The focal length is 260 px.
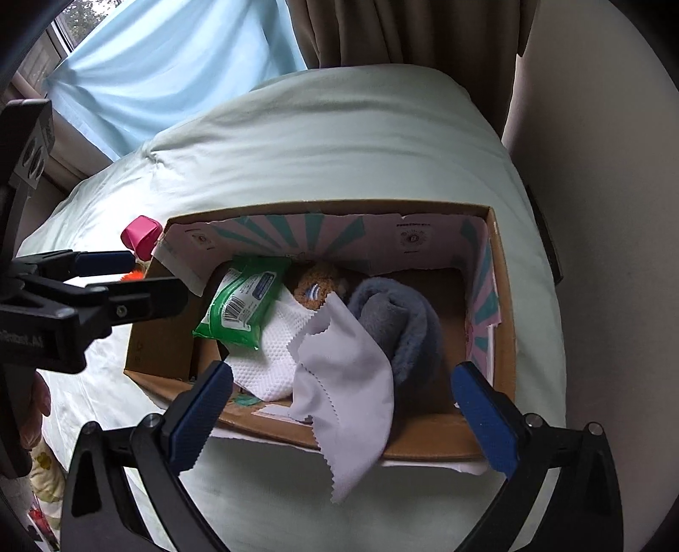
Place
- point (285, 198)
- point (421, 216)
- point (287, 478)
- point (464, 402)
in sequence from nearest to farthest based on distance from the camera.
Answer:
point (464, 402), point (421, 216), point (287, 478), point (285, 198)

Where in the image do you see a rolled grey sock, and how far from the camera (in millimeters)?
(395, 323), 158 millimeters

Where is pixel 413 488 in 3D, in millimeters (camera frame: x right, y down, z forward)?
(64, 172, 171)

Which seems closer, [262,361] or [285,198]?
[262,361]

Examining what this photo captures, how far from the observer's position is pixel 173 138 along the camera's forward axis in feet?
1.494

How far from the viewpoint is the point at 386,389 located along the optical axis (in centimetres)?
14.1

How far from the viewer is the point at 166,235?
8.69 inches

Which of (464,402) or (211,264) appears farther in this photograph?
(211,264)

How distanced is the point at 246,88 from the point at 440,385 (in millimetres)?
971

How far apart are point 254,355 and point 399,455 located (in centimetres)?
15.1

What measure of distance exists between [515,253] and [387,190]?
16.5cm

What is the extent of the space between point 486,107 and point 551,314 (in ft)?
1.882

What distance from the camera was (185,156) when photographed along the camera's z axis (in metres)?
0.443

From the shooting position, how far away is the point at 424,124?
32.2 cm

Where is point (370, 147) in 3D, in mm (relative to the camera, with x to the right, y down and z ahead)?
(43, -199, 323)

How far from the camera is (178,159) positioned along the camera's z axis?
448 mm

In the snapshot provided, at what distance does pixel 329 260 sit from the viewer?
0.242 meters

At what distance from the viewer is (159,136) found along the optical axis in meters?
0.470
